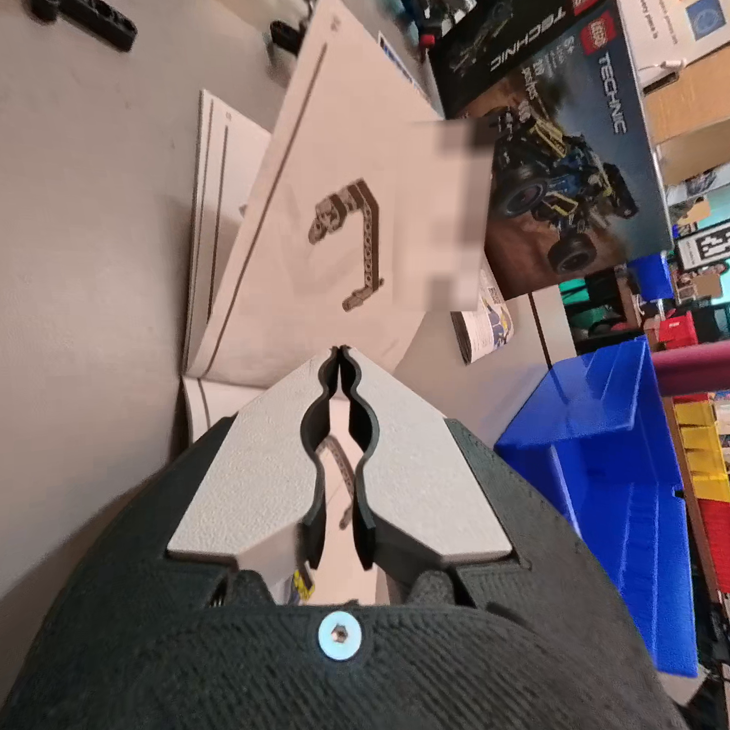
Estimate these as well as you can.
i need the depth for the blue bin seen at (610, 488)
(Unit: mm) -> 522
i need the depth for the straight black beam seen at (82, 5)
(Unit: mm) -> 129
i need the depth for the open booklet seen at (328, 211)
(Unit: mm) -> 146
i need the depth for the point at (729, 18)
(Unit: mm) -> 370
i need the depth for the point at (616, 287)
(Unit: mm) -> 1528
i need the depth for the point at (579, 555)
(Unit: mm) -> 65
